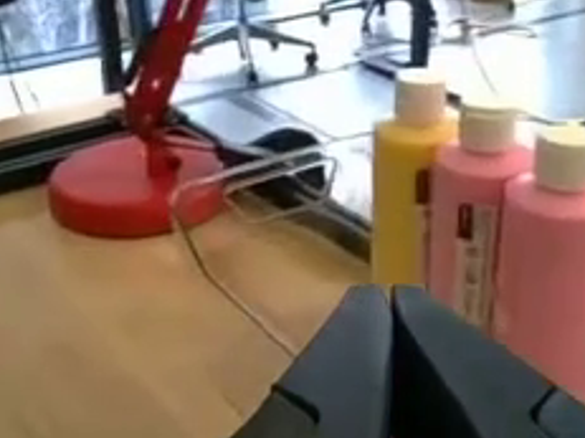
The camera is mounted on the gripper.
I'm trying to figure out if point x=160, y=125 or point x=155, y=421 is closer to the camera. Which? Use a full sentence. Of point x=155, y=421 and point x=160, y=125, the one nearer the lens is point x=155, y=421.
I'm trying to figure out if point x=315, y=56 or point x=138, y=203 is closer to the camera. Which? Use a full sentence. Of point x=138, y=203 and point x=315, y=56, the one nearer the lens is point x=138, y=203.
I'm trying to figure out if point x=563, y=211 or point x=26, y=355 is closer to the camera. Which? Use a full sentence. Of point x=26, y=355 and point x=563, y=211, the one nearer the lens is point x=563, y=211.
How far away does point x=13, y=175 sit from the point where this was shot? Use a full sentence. Along the camera's viewing axis, point x=13, y=175 is 70.9 cm out.
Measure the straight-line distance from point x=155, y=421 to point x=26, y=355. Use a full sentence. The estimated distance from point x=26, y=355 to point x=155, y=421 is 10.6 cm.
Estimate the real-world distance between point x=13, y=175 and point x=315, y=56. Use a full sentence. Taking depth into account, point x=13, y=175 and point x=315, y=56 are 322.5 cm apart.
